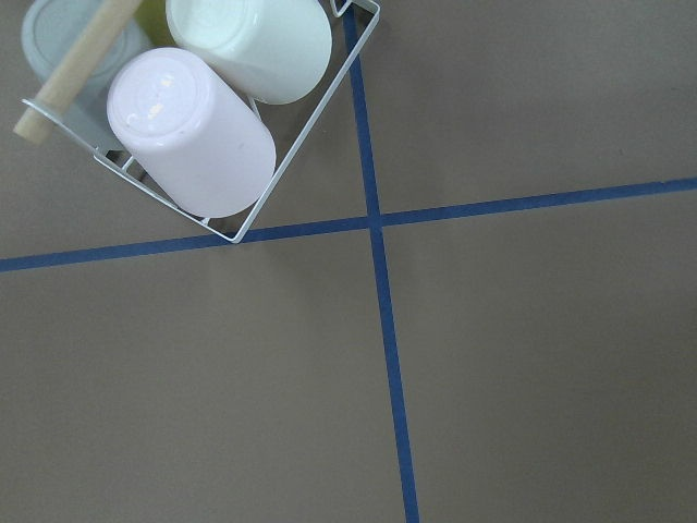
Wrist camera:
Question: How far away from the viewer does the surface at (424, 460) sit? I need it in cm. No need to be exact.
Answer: Approximately 38 cm.

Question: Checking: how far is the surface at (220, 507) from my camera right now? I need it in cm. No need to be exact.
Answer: Approximately 38 cm.

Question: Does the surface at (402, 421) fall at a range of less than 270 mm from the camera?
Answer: No.

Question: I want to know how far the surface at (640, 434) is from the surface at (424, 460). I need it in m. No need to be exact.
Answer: Approximately 0.17 m.

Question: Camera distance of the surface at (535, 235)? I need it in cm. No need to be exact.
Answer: Approximately 40 cm.

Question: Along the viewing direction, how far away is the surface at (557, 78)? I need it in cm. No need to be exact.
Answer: Approximately 42 cm.

